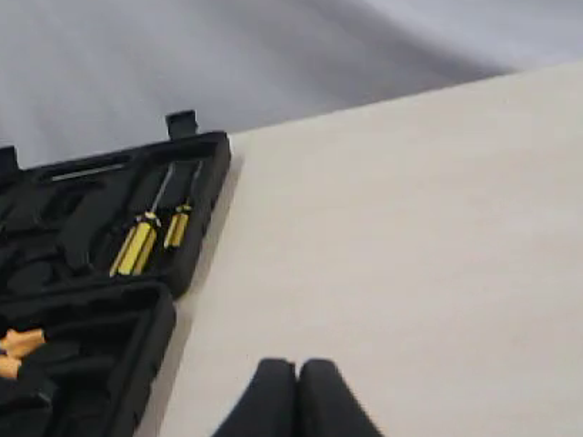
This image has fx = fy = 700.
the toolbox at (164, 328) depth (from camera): 0.44 meters
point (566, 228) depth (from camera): 0.44 meters
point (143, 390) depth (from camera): 0.40 meters
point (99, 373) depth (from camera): 0.41 meters
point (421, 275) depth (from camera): 0.44 meters
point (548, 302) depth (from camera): 0.39 meters
